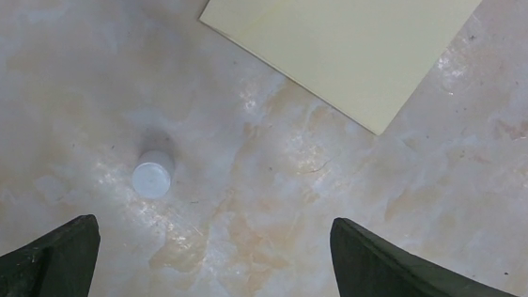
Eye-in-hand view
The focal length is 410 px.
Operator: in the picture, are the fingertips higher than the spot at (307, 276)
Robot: yes
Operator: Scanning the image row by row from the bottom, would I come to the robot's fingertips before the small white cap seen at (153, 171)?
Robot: yes
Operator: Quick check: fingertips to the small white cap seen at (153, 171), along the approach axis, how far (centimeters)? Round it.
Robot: 5 centimeters
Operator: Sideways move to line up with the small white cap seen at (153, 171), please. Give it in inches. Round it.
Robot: left by 1 inch
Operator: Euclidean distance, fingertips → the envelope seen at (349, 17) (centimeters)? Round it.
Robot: 12 centimeters
